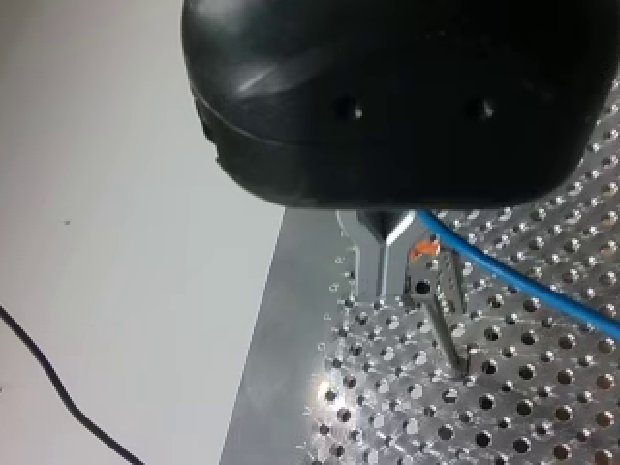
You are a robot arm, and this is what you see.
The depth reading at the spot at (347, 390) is 0.354 m.
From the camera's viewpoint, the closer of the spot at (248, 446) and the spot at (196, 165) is the spot at (248, 446).
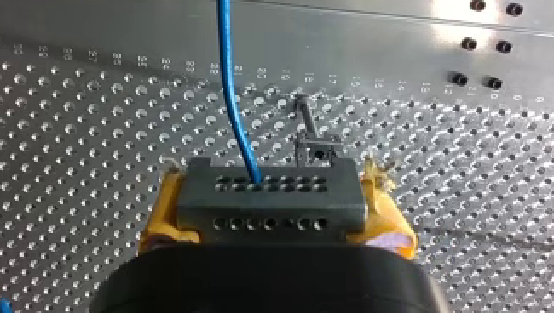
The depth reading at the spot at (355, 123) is 0.446 m.
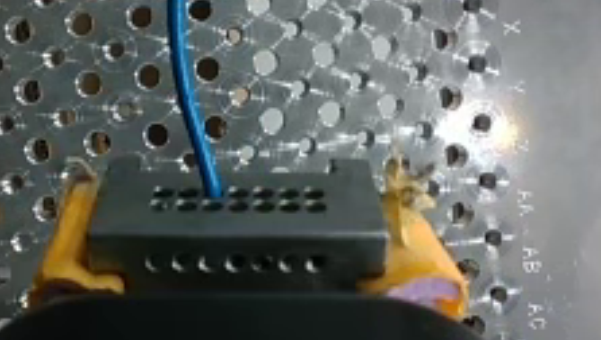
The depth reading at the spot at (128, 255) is 0.112 m.
